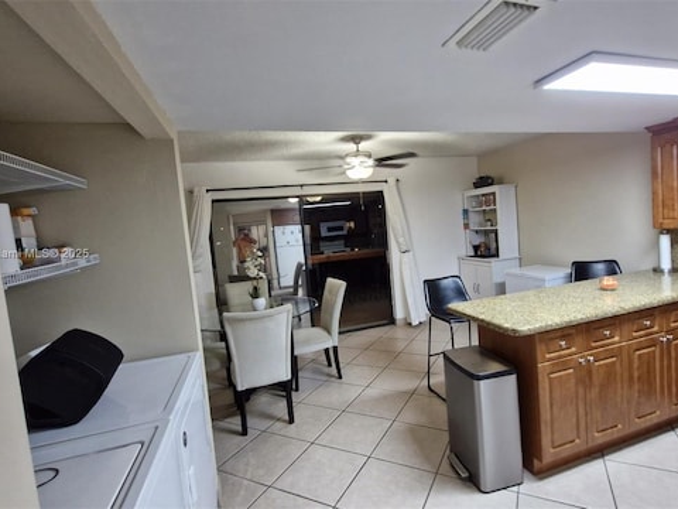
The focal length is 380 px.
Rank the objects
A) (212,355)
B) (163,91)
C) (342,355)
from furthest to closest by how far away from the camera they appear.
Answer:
1. (342,355)
2. (212,355)
3. (163,91)

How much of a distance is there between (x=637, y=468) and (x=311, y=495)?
1.78m

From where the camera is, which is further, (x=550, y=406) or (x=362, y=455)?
(x=362, y=455)

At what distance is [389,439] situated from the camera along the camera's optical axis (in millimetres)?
2551

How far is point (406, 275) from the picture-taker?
506cm

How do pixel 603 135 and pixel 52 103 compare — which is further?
pixel 603 135

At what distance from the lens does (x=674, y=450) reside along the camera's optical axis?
82.5 inches

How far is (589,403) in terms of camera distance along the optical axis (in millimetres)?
2006

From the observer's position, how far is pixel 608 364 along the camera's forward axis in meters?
2.02

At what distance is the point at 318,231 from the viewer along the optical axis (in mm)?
5106

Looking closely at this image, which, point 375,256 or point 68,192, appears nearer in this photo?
point 68,192

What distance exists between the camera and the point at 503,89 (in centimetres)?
181

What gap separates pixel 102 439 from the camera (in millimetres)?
1263

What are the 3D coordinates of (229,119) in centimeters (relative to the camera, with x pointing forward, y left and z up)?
(207, 57, 72)

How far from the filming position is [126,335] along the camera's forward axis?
1.96 m

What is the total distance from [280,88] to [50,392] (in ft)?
4.64

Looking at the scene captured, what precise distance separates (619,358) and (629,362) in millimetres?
91

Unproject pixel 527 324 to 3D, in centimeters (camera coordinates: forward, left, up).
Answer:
(184, -94, -34)

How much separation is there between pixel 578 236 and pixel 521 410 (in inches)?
105

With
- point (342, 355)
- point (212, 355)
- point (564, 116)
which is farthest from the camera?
point (342, 355)

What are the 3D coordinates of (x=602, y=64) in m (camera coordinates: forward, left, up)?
(1.50, -1.08, 0.78)

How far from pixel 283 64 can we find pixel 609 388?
232 centimetres

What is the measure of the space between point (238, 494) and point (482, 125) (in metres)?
2.68
